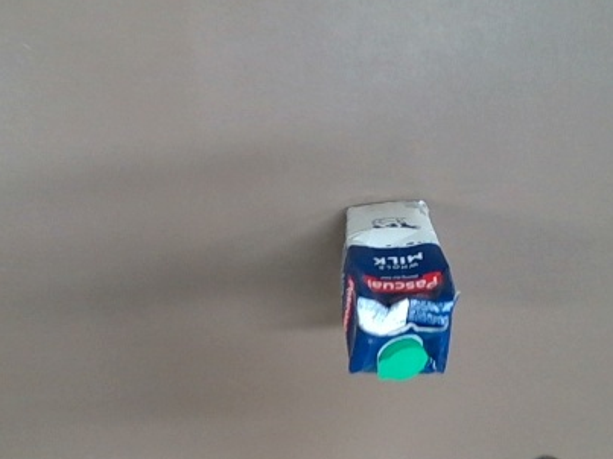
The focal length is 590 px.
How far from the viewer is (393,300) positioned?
1.281 ft

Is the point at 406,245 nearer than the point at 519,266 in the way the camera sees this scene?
Yes

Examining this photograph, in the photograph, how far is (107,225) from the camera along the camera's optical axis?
1.901 feet

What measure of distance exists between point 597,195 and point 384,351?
30.3 cm

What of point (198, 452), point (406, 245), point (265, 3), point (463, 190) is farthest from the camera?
point (198, 452)

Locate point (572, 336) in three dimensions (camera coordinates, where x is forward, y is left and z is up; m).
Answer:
(0.600, -0.267, -0.109)

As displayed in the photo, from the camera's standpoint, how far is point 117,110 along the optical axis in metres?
0.553

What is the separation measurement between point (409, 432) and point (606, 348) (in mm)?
216

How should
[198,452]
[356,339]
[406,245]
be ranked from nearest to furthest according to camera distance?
1. [356,339]
2. [406,245]
3. [198,452]

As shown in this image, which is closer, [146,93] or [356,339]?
[356,339]

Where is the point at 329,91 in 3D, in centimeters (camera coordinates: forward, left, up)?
(54.8, -2.0, 12.4)

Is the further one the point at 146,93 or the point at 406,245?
the point at 146,93

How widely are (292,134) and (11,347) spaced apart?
0.380 metres

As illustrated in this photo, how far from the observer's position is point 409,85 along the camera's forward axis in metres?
0.546

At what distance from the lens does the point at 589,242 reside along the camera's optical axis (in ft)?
1.891

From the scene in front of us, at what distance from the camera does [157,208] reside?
22.65 inches

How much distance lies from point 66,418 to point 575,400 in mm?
553

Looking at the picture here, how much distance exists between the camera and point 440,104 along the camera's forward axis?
1.802 feet

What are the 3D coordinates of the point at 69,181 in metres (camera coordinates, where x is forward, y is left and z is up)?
(0.569, 0.233, 0.047)

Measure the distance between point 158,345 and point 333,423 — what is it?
0.207m

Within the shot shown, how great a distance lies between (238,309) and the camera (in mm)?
598

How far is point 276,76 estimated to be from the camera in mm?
545

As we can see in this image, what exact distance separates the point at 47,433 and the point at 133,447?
10.0 cm
